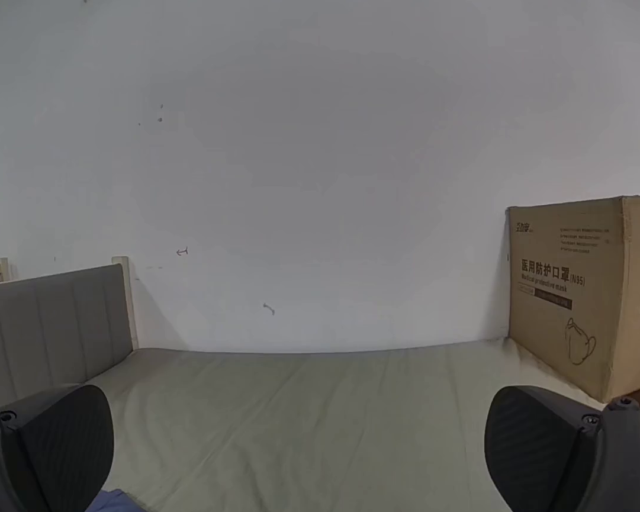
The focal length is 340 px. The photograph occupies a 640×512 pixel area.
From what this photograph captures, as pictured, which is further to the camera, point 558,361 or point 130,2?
point 130,2

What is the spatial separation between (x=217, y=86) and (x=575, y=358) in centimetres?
152.7

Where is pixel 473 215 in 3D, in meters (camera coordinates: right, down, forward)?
(0.569, -0.140, 1.160)

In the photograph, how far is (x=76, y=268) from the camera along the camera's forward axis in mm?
1261

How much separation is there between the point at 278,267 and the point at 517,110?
1121 millimetres

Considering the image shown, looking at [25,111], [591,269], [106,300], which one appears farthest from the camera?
[25,111]

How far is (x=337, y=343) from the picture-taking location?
122.6 centimetres

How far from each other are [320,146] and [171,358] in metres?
0.963

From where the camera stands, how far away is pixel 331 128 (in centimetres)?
116.1

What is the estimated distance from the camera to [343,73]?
3.733ft

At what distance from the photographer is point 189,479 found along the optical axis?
512 mm

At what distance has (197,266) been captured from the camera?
1.234 m

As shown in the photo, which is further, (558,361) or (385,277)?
(385,277)

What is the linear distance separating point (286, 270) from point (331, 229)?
0.722 feet

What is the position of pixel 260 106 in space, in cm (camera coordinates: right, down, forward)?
(-22.3, -56.3, 116.7)

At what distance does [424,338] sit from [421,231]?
400 millimetres

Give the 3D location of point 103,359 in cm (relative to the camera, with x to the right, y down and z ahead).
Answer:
(-76.2, 38.7, 100.3)

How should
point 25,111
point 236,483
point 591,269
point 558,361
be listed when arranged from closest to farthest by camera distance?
point 236,483
point 591,269
point 558,361
point 25,111

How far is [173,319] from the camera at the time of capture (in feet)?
4.128

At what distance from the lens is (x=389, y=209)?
3.860 feet

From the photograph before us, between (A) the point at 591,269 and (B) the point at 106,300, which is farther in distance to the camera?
(B) the point at 106,300

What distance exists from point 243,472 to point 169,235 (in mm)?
953

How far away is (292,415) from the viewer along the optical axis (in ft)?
2.526
